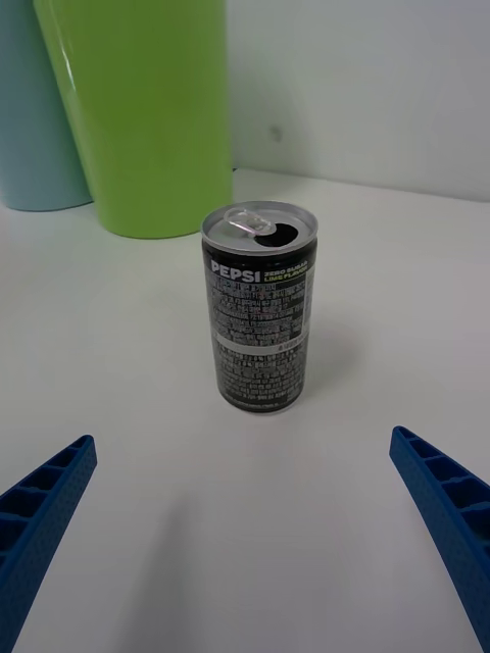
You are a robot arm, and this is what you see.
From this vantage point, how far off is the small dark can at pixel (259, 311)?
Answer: 17.7 cm
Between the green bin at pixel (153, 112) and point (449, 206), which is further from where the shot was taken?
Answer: Point (449, 206)
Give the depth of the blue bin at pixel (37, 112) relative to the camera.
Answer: 39.2 cm
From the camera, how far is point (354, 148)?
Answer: 46.6 cm
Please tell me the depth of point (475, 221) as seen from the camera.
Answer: 40.1 cm
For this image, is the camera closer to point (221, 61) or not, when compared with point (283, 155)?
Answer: Yep
